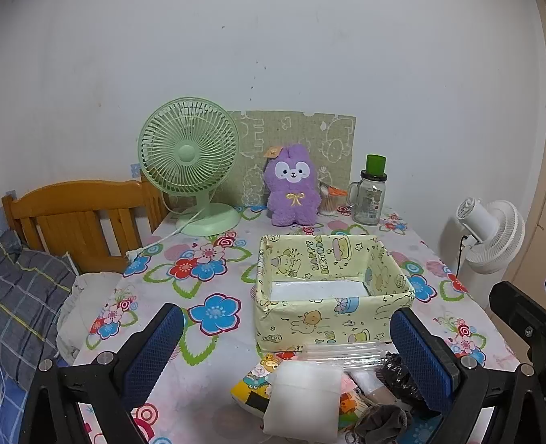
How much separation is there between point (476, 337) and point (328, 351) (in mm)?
274

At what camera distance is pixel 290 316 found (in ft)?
0.850

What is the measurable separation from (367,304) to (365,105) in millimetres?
598

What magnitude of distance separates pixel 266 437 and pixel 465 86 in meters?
1.060

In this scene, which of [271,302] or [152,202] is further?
[152,202]

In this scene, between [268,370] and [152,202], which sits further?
[152,202]

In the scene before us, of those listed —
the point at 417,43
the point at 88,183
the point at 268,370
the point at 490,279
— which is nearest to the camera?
the point at 268,370

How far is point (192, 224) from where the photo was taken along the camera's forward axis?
59.9cm

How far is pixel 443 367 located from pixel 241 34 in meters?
0.751

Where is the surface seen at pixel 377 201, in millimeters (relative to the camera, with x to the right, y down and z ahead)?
(276, -55, 614)

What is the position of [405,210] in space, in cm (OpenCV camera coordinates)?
(46.0, -4.4, 77.8)

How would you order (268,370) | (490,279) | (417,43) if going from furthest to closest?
1. (490,279)
2. (417,43)
3. (268,370)

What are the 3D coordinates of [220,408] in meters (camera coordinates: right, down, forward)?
(-0.064, 0.213, 0.223)

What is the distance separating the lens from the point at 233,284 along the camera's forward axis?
0.432 metres

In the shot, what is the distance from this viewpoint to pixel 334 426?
0.552ft

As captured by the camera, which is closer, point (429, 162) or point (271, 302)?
point (271, 302)

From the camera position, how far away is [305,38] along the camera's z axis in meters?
0.546

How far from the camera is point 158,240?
1.847ft

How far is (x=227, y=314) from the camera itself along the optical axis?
36.6 centimetres

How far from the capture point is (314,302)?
0.836ft

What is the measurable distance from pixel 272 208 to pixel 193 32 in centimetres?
56.0

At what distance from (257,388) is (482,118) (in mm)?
1060

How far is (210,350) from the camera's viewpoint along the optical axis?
0.302m
